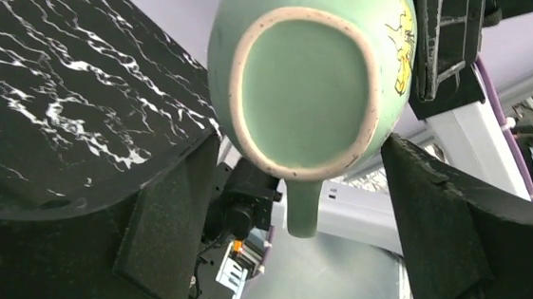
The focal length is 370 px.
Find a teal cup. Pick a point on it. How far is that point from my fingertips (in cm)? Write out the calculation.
Where the fingertips would meet: pixel (299, 142), depth: about 14.9 cm
Teal cup: pixel (314, 33), depth: about 9.4 cm
Ahead = object depth - fingertip depth = 9.4 - 14.9 = -5.5 cm
Right of the fingertips: about 0.5 cm
Down from the fingertips: about -3.5 cm
Distance = sqrt(ahead^2 + right^2 + down^2) = sqrt((-5.5)^2 + 0.5^2 + (-3.5)^2) = 6.5 cm
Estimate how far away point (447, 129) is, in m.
0.322
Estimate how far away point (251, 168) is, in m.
0.466
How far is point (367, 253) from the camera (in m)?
0.767
